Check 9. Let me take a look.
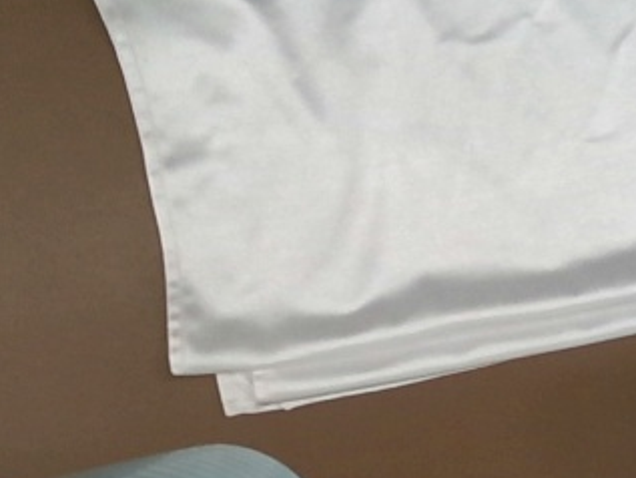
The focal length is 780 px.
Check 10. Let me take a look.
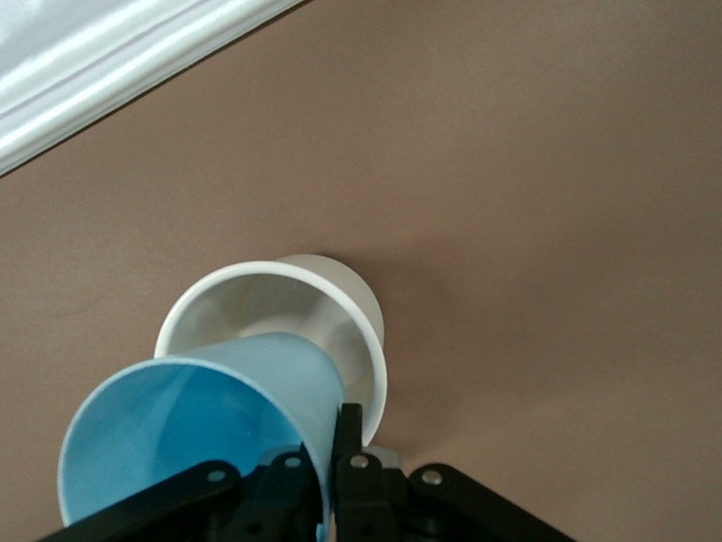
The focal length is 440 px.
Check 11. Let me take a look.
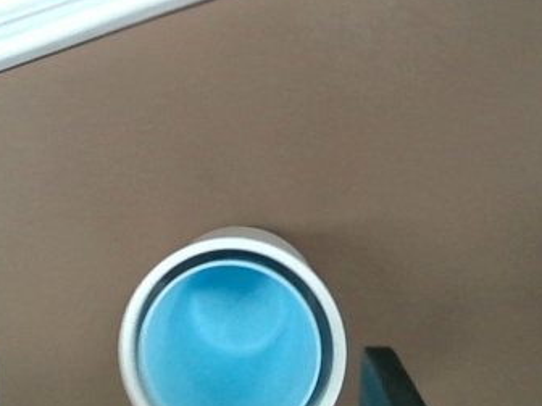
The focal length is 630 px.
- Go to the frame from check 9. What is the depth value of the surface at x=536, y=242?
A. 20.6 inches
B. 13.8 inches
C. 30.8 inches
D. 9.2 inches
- A. 20.6 inches
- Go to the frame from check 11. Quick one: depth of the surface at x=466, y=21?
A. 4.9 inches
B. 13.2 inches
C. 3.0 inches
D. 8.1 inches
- B. 13.2 inches
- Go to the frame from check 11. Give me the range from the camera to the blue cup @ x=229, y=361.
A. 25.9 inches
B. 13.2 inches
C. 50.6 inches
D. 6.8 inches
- B. 13.2 inches
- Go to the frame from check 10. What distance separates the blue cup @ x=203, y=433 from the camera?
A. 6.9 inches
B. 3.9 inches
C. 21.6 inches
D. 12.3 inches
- A. 6.9 inches
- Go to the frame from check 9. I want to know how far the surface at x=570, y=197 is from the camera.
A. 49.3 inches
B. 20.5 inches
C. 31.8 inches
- B. 20.5 inches
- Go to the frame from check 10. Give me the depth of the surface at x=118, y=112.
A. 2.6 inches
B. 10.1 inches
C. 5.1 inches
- B. 10.1 inches
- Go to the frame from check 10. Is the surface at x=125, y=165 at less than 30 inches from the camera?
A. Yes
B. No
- A. Yes
